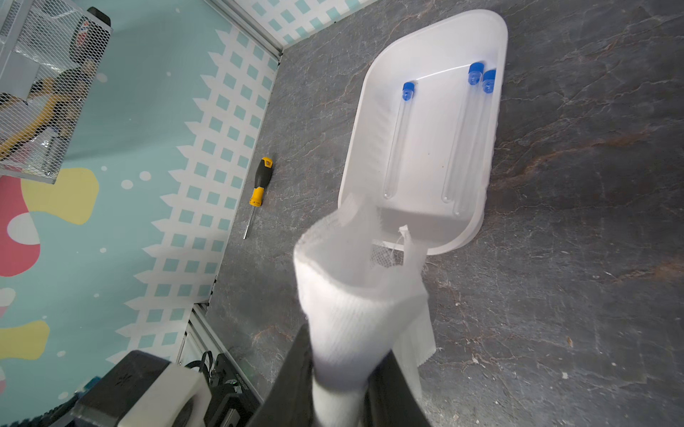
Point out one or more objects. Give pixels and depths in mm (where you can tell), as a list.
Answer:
- tray (443, 48): 303 mm
- white cloth (351, 306)

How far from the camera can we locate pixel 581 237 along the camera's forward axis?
206 mm

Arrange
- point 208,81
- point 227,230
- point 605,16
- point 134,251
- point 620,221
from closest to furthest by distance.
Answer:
point 620,221 < point 605,16 < point 134,251 < point 208,81 < point 227,230

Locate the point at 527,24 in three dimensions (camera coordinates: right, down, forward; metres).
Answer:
(0.221, -0.197, 0.275)

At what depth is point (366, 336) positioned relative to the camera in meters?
0.072

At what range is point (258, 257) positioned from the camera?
0.515 meters

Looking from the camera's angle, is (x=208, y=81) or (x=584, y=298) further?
(x=208, y=81)

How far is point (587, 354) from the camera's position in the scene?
18.9 cm

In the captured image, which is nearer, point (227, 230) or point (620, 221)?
point (620, 221)

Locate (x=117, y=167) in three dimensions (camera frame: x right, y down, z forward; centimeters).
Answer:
(-47.2, -7.8, 51.5)

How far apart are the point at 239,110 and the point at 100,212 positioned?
394 mm

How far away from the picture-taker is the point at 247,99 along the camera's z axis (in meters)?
0.705

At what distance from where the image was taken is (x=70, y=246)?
0.478 meters

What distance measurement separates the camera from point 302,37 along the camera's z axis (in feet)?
2.095

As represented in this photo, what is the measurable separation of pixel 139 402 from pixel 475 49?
0.408 metres

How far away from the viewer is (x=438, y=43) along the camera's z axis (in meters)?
0.298

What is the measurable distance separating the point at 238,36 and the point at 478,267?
77.3 cm

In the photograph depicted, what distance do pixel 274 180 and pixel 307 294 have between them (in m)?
0.489
